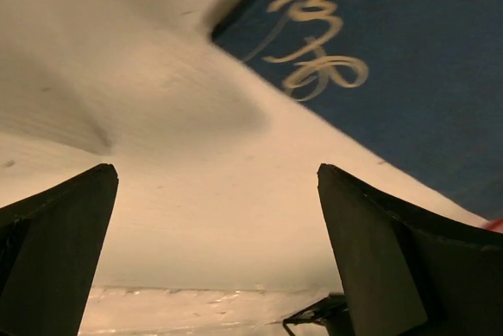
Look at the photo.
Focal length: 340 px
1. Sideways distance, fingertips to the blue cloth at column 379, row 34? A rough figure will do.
Right 0.07 m
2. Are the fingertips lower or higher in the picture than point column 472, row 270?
Higher
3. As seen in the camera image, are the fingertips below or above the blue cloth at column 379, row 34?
Below
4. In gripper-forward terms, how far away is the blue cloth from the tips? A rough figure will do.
Roughly 0.04 m
